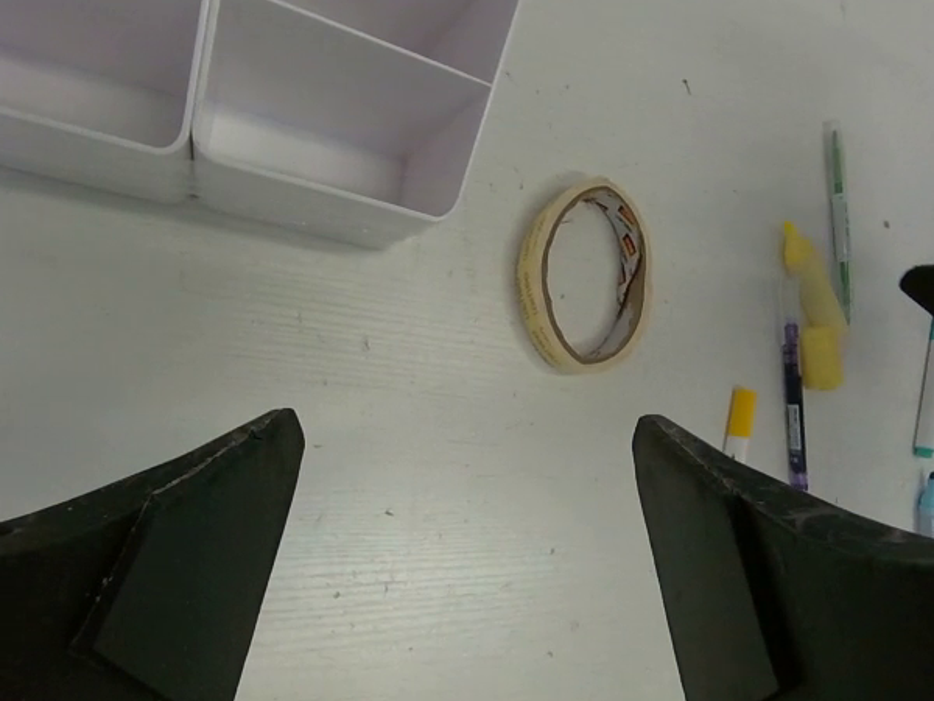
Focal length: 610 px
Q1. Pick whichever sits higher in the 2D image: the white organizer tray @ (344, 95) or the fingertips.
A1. In the 2D image, the white organizer tray @ (344, 95) appears higher than the fingertips.

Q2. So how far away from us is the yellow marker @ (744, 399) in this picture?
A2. About 38.2 centimeters from the camera.

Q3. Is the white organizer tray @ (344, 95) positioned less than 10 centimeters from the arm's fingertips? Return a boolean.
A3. False

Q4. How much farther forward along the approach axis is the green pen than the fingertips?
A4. Looks like 31.3 centimeters.

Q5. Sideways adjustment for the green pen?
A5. 25.2 centimeters right to line up with the green pen.

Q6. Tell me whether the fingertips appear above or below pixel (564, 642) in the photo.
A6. The fingertips appear above pixel (564, 642) in the photo.

